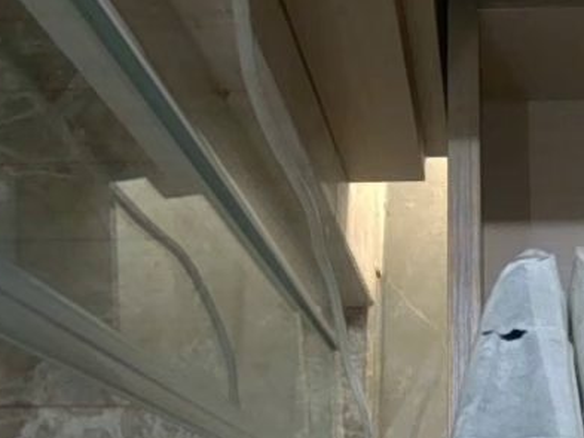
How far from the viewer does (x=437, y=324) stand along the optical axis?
84.8 centimetres

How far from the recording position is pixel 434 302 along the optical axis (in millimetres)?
859

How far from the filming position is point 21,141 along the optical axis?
0.326m

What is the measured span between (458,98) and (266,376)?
0.685ft

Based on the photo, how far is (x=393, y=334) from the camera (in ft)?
2.890

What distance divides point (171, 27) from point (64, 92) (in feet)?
0.308

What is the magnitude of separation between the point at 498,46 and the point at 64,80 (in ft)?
1.064

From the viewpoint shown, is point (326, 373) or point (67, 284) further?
point (326, 373)

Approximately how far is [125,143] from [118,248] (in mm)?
42

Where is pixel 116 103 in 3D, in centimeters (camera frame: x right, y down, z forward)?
(-6.4, -4.2, 39.2)

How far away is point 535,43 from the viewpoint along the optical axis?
59.2 cm

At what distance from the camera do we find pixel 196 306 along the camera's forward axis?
48.8cm

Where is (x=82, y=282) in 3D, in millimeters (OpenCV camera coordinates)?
(-72, 24, 360)

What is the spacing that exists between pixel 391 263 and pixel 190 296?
0.447 meters

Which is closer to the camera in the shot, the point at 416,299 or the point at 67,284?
the point at 67,284

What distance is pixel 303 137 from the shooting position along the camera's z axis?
573 mm

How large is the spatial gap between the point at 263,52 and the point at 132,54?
95 mm

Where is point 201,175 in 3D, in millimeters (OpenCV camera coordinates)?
(-42, -19, 490)

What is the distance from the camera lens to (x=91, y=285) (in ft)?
1.198

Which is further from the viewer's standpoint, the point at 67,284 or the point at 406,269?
the point at 406,269

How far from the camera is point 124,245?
402 mm
